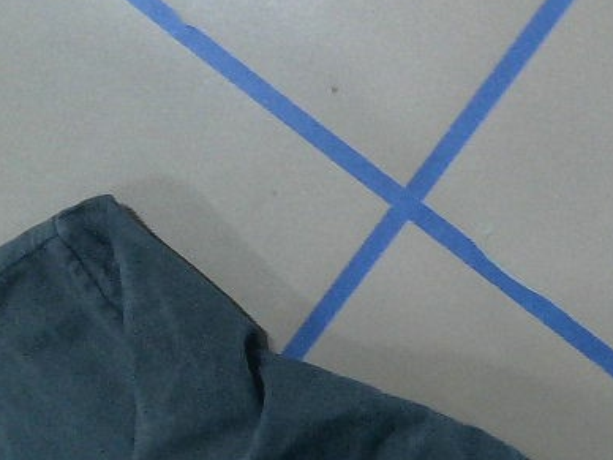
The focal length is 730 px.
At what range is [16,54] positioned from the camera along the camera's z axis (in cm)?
36.7

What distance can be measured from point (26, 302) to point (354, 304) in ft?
0.524

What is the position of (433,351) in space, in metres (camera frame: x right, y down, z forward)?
(0.059, 0.057, 0.336)

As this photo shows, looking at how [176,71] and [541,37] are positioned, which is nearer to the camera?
[541,37]

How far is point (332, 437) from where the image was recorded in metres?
0.327

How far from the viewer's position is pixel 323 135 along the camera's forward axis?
342mm

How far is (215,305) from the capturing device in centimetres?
34.2

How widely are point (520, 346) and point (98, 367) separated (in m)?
0.197

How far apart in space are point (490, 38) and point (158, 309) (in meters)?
0.194

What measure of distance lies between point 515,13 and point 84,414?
269 millimetres

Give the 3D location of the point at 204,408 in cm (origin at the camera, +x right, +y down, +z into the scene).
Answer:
(-4.7, 8.2, 33.2)

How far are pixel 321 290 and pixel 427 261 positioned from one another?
51 mm

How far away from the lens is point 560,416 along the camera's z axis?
0.326 metres

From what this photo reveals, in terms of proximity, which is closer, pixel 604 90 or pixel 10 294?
pixel 604 90

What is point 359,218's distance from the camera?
1.117 ft

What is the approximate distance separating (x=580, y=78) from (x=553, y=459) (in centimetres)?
17.1

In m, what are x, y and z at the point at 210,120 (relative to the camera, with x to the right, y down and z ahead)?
(-0.045, -0.051, 0.352)

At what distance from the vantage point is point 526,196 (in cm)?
32.6

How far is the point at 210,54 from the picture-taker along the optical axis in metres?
0.350

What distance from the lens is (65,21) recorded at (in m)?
0.362

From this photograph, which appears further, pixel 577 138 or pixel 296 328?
pixel 296 328
